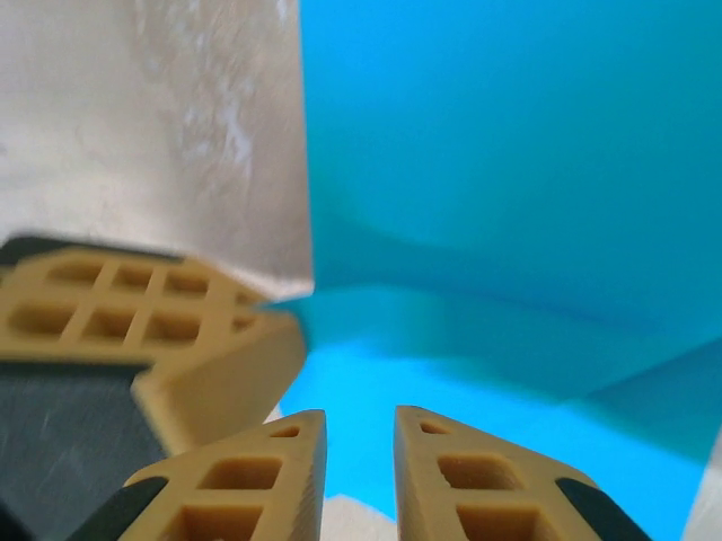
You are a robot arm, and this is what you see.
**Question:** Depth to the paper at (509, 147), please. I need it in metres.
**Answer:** 0.088 m

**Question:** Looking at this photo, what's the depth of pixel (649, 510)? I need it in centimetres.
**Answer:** 9.1 cm

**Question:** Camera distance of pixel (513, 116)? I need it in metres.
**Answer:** 0.085 m

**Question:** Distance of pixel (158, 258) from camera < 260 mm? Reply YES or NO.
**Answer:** YES

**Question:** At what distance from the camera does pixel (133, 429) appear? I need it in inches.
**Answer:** 3.2 in

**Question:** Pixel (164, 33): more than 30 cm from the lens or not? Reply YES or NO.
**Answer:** NO

